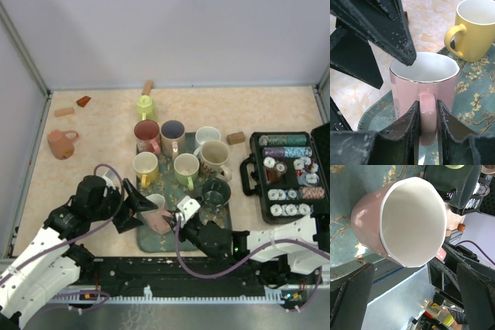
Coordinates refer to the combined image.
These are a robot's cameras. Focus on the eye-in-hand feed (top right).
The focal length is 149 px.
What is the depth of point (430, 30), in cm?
38.2
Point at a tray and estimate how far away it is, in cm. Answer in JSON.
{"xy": [483, 103], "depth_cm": 27.0}
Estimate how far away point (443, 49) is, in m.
0.32
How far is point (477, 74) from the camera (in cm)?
30.3
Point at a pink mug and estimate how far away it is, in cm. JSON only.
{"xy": [423, 82], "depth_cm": 14.2}
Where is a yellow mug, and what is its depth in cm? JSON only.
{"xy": [473, 29], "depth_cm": 23.5}
